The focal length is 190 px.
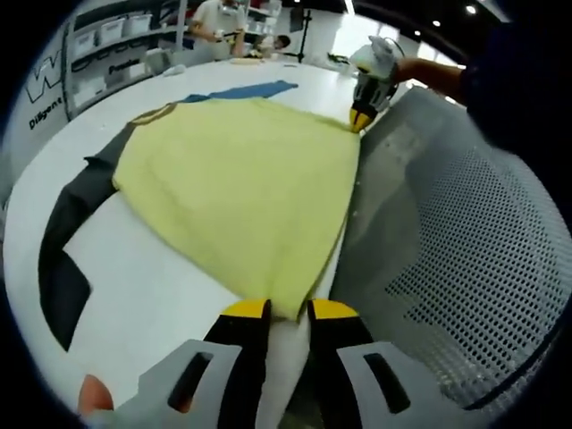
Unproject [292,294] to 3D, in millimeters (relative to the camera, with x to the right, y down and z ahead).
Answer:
(2, 59, 130)

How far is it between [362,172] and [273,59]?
176.2 cm

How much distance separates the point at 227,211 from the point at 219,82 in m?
0.600

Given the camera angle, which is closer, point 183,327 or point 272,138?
point 183,327

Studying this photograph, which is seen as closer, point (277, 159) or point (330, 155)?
point (277, 159)

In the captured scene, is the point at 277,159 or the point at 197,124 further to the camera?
the point at 197,124

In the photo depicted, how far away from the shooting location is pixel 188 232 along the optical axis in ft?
0.476

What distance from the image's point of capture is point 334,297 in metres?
0.142

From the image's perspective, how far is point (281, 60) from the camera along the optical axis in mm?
1397

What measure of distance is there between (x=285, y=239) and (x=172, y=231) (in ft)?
0.328

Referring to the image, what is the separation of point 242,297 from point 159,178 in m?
0.161

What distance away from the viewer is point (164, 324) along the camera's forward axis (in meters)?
0.096

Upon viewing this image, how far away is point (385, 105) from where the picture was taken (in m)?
0.279

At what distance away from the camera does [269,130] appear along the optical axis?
11.23 inches

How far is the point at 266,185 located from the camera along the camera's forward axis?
20.0 centimetres

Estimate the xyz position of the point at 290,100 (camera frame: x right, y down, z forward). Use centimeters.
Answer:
(0.2, -29.4, 43.1)

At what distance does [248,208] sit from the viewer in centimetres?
17.5
